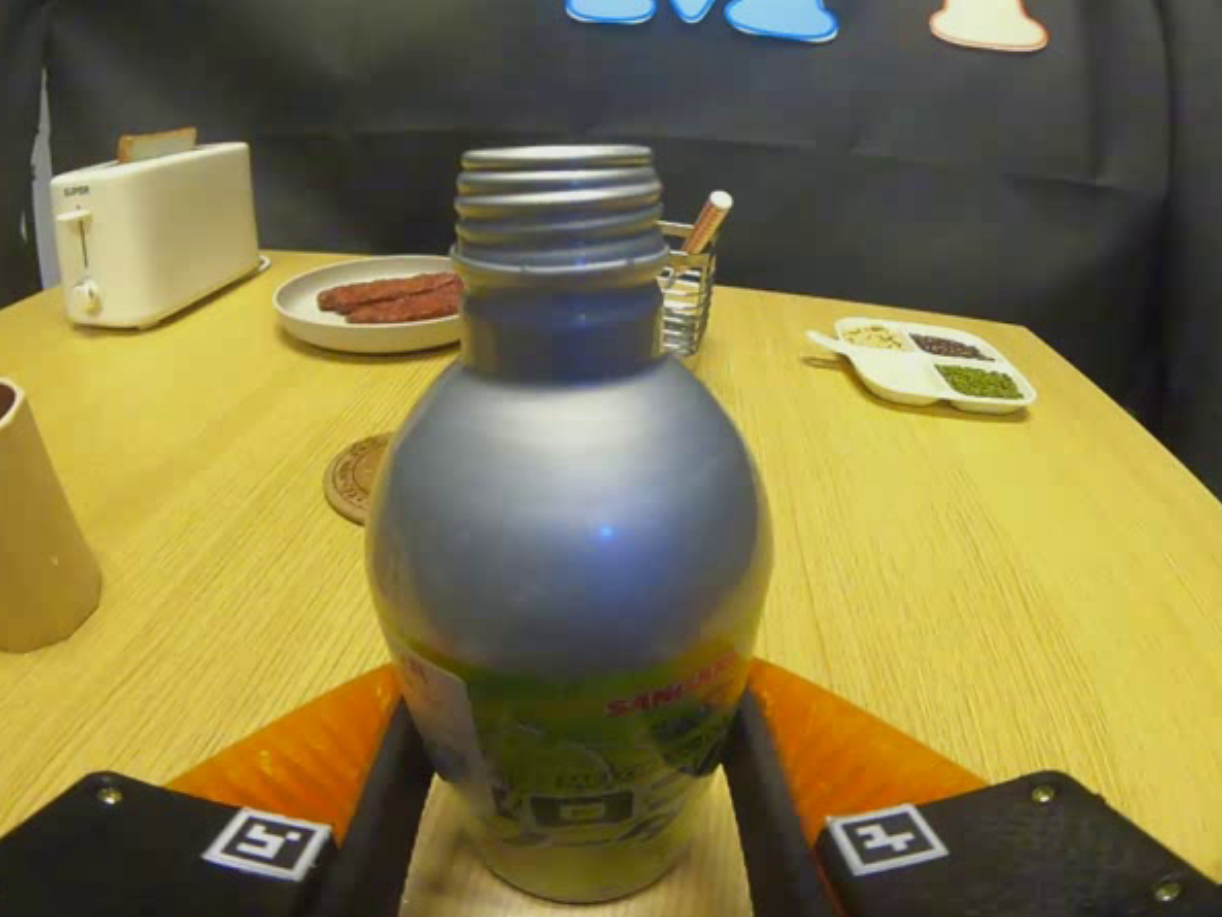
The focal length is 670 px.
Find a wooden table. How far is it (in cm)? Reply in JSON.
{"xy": [1000, 600], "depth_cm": 23.6}
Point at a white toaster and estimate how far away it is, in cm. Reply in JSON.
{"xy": [159, 231], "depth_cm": 48.8}
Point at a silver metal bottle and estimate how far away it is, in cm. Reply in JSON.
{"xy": [569, 536], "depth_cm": 7.7}
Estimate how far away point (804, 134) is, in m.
0.658
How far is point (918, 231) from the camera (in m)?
0.665
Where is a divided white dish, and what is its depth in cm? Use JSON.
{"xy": [930, 365], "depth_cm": 44.2}
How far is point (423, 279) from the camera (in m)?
0.556
